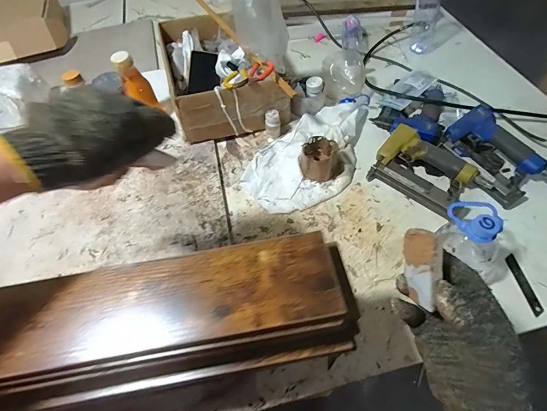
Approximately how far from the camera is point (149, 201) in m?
0.624

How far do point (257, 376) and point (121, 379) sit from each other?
0.205 m

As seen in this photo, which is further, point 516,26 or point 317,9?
point 516,26

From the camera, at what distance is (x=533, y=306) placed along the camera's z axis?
1.557 feet

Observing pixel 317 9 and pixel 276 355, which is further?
pixel 317 9

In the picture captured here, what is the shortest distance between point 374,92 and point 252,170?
0.384m

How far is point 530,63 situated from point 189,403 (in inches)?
91.76

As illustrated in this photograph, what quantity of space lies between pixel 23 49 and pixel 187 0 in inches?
21.40

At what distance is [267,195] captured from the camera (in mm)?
626

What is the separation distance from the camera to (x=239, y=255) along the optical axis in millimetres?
310

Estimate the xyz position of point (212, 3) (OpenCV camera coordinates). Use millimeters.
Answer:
(-218, -724, 1106)

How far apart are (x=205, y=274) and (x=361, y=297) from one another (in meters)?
0.299

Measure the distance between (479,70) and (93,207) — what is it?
1.047m

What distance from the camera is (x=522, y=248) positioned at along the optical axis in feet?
1.739

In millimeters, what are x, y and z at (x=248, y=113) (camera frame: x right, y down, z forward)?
(-54, -202, 678)

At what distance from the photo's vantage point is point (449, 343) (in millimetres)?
281

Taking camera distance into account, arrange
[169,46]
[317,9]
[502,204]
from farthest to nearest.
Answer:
[317,9]
[169,46]
[502,204]

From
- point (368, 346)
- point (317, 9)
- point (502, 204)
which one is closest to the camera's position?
point (368, 346)

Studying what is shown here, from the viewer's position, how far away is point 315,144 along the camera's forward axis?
641 millimetres

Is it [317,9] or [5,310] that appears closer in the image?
[5,310]

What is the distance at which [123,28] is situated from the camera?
1.018m

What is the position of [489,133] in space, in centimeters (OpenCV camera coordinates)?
(44.1, -14.7, 62.8)

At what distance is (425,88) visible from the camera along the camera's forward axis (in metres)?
0.728
